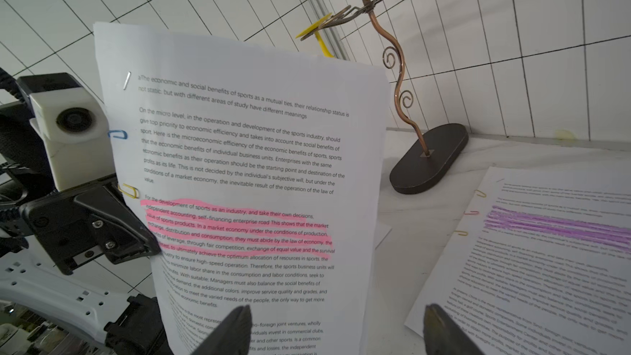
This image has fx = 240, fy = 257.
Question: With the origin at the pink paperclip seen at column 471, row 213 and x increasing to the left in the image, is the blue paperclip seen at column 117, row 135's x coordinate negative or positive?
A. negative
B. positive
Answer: B

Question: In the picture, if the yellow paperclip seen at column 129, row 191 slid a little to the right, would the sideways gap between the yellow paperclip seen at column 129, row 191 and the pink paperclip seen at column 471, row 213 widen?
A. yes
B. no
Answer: B

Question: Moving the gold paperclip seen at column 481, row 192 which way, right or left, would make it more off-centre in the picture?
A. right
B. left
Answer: A

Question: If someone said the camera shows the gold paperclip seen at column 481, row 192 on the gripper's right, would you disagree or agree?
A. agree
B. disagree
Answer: A

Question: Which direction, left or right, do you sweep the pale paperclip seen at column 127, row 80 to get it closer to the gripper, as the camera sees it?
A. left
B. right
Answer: B

